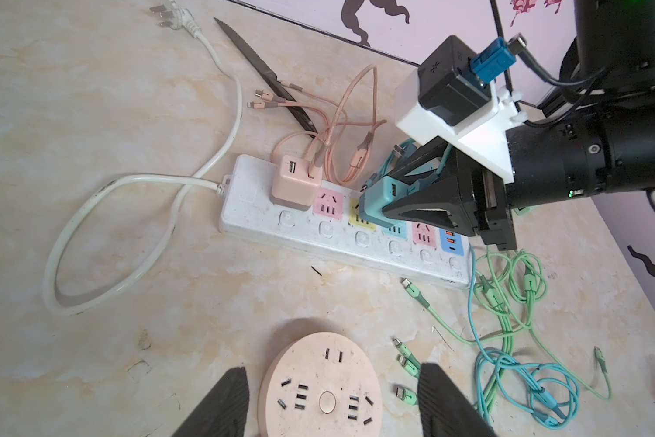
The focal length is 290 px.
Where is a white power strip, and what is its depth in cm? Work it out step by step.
Pixel: (424, 255)
Opposite edges: (226, 191), (466, 259)
Size in the image = sqrt((466 - 226)**2 + (259 - 191)**2) = 249 px
Real size ~ 28.9 cm
Depth = focal length * real size / size in the image = 290 * 28.9 / 249 = 33.7 cm
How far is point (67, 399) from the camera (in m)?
0.200
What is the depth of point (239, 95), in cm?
35.3
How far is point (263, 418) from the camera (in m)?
0.220
